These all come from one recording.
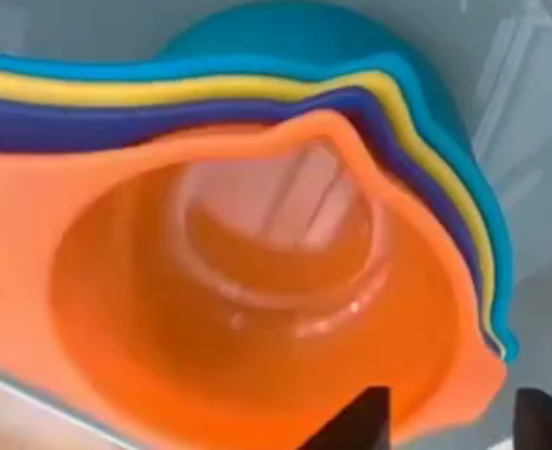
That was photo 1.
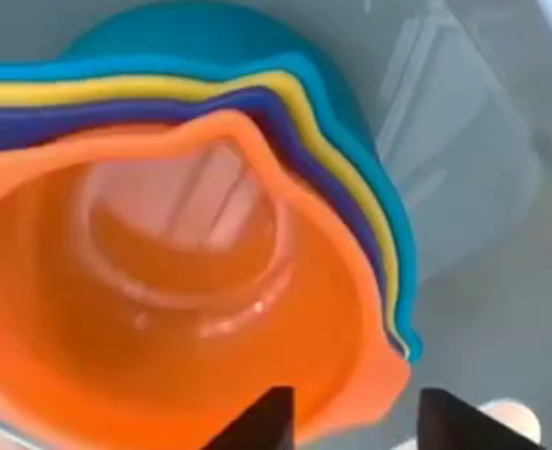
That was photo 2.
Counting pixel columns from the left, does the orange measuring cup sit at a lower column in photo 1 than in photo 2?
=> no
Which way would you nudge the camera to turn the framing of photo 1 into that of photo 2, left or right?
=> right
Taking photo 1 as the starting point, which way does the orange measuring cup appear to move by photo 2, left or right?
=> left
